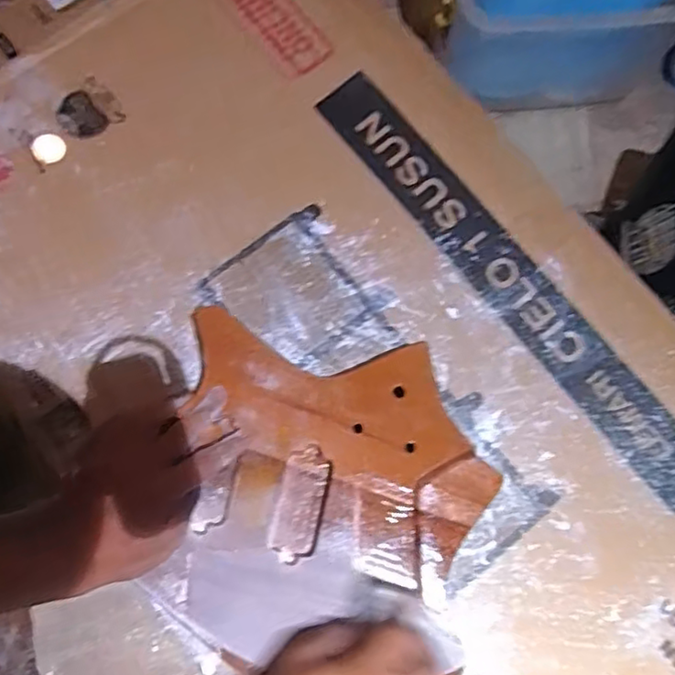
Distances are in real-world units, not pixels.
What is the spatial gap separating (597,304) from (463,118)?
0.220 metres

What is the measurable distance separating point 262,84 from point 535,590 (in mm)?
545

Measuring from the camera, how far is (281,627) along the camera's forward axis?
47.0 cm

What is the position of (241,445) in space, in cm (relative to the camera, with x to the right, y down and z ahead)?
(-7.7, 8.8, 49.9)

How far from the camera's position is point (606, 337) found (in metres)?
0.591

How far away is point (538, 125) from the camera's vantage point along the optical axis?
1192mm

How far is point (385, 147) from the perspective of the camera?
637 mm

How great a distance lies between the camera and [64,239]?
60.4 cm

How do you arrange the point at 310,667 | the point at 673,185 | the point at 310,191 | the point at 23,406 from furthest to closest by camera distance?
the point at 673,185 > the point at 310,191 > the point at 23,406 > the point at 310,667

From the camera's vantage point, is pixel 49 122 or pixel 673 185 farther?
pixel 673 185

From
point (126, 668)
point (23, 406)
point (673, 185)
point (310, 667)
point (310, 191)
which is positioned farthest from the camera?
point (673, 185)

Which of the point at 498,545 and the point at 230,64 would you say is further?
the point at 230,64

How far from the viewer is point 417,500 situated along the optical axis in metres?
0.519

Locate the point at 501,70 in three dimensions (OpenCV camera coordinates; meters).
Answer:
(0.272, -0.438, 1.110)

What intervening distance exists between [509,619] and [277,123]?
51.1 cm

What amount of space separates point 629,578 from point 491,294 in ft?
0.924

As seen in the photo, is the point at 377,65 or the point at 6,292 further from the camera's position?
the point at 377,65

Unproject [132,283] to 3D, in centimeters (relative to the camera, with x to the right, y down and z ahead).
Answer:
(-19.2, -4.8, 59.4)

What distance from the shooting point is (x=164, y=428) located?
1.609 ft

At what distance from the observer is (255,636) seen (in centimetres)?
46.8

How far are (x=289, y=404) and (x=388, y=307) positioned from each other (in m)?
0.143

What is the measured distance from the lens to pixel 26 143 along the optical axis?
2.051ft

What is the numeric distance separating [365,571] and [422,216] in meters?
0.336
